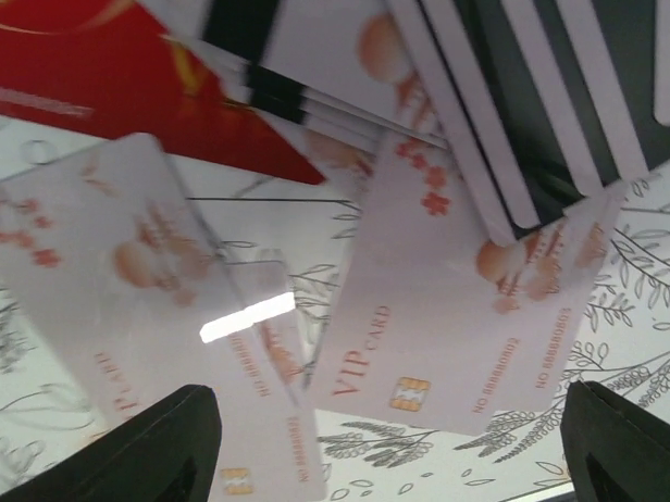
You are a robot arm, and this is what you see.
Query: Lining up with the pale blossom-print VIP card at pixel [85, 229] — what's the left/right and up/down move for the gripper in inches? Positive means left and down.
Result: [3.0, -1.1]
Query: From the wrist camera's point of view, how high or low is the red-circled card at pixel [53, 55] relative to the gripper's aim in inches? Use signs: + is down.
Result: -2.6
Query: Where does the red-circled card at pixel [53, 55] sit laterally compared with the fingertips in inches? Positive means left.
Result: 2.8
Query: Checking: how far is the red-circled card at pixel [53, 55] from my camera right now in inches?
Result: 3.8
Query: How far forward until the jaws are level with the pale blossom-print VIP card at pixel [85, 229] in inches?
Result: 1.1
